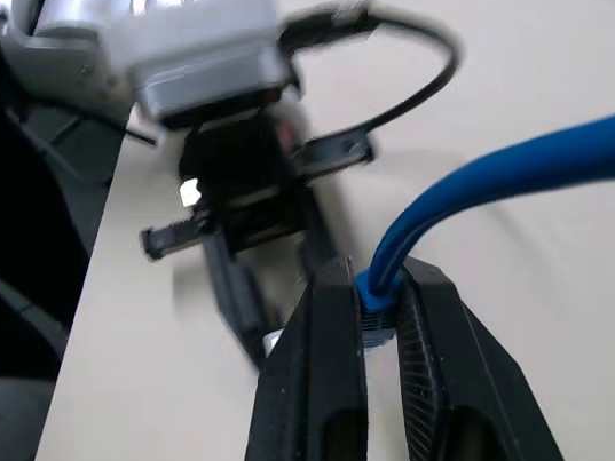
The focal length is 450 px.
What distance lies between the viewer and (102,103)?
228 mm

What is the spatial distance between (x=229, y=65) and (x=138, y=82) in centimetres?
2.5

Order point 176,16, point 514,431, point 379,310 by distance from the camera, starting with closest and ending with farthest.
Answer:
1. point 514,431
2. point 379,310
3. point 176,16

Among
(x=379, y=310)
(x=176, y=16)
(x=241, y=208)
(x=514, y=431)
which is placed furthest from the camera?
(x=241, y=208)

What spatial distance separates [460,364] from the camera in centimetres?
6.3

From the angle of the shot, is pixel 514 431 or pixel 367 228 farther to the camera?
pixel 367 228

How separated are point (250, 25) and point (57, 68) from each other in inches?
5.21

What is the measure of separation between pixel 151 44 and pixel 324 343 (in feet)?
0.308

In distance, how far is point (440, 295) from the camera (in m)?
0.075

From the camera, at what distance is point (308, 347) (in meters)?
0.067

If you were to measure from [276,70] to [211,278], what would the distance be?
7.9 cm

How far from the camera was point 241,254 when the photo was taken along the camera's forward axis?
0.219 meters

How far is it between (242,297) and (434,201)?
113 millimetres

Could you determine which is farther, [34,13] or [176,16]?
[34,13]

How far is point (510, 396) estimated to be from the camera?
0.198 feet

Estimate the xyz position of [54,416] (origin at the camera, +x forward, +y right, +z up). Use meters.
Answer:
(0.193, -0.107, -0.079)

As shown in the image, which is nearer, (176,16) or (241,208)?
(176,16)

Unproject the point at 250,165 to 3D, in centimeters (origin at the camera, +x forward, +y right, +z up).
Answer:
(16.3, -2.0, 2.4)

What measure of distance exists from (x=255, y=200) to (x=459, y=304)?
108 mm

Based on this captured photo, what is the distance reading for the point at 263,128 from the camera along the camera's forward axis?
16.5cm

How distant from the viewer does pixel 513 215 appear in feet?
0.720

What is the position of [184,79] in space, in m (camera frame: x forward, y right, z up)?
(0.123, -0.033, 0.041)

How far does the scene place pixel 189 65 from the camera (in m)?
0.122
